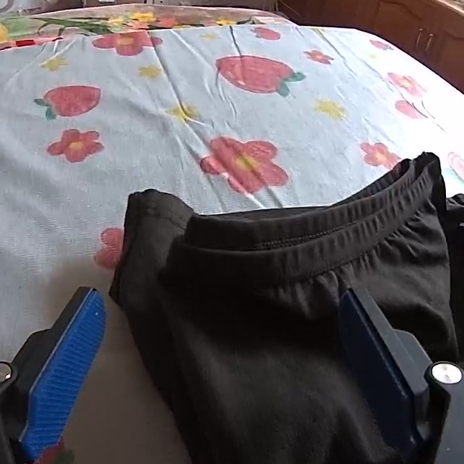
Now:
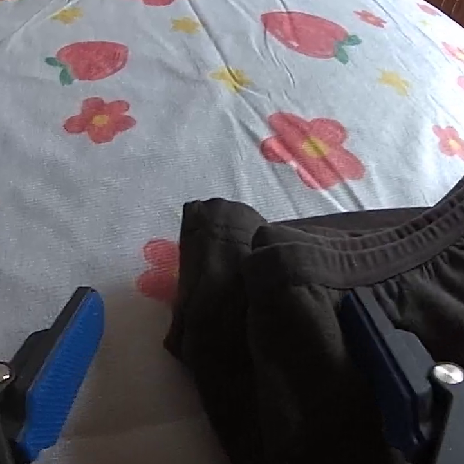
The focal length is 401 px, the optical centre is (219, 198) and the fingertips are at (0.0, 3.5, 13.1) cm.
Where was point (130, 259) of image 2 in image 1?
[91, 241]
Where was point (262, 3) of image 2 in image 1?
[219, 49]
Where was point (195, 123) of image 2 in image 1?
[150, 147]
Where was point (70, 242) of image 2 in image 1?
[47, 229]
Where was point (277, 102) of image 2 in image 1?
[218, 129]
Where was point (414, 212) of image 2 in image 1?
[326, 208]
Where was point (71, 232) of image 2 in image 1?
[48, 222]
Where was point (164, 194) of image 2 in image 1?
[120, 196]
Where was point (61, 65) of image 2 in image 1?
[47, 104]
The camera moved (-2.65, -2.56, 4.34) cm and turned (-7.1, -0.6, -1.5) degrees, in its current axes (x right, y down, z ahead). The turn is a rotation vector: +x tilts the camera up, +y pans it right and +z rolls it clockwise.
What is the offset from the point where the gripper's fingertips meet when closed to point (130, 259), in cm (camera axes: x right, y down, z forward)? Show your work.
In image 1: (91, 241)
Lens distortion: small
Corrected for the turn = (91, 241) rotated by (7.1, 0.6, 1.5) degrees = (96, 188)
Parallax in y = 188 − 259 = -71 px
Pixels from centre = 188 − 198 = -10 px
Depth = (focal length × move down − pixels from centre × move ahead) ÷ parallax = (401 × (-2.56) − (-10) × 4.34) ÷ (-71) = (-1026.56 − (-43.4)) ÷ (-71) = -983.16 ÷ (-71) = 13.8 cm
Right of the camera = (x − centre x) × depth ÷ focal length = (130 − 219) × 13.8 ÷ 401 = -3.1 cm
Down from the camera = (y − centre y) × depth ÷ focal length = (259 − 198) × 13.8 ÷ 401 = 2.1 cm
Offset = (right, down, depth) − fingertips = (-3.1, 2.1, 13.8) − (0.0, 3.5, 13.1) = (-3.1, -1.4, 0.7) cm
Would the fingertips close on that exact spot? maybe
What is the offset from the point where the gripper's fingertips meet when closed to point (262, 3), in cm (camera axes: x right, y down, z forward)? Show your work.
In image 1: (219, 49)
Lens distortion: too large to triangulate
Estimated depth ≈ 29.3 cm
Right of the camera ≈ 3.5 cm
Down from the camera ≈ -15.7 cm
Offset = (right, down, depth) − fingertips = (3.5, -15.7, 29.3) − (0.0, 3.5, 13.1) = (3.5, -19.2, 16.2) cm
Would the fingertips close on that exact spot? no
